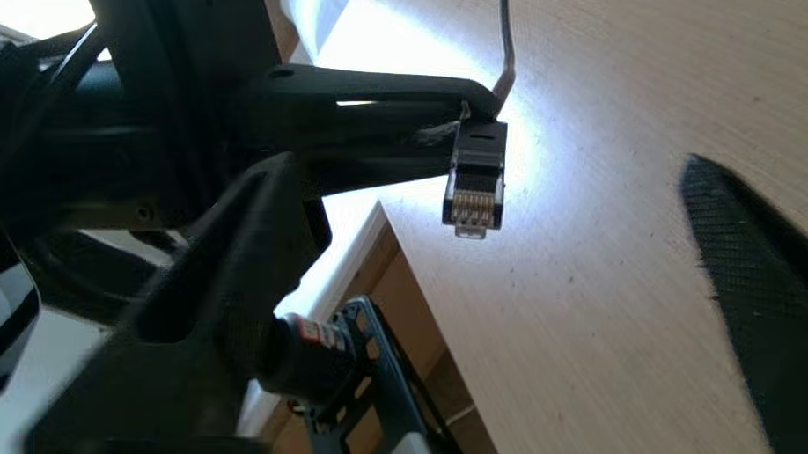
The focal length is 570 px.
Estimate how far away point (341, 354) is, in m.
0.610
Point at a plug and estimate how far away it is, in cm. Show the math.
Position in the image: (474, 187)
Edges: (449, 177), (504, 181)
Apparent size = sqrt((504 - 449)^2 + (181 - 177)^2) = 55 px
Real size: about 1.2 cm
Depth = focal length * real size / apparent size = 570 * 1.2 / 55 = 12.4 cm
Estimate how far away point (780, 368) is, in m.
0.082
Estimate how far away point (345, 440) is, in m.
0.598
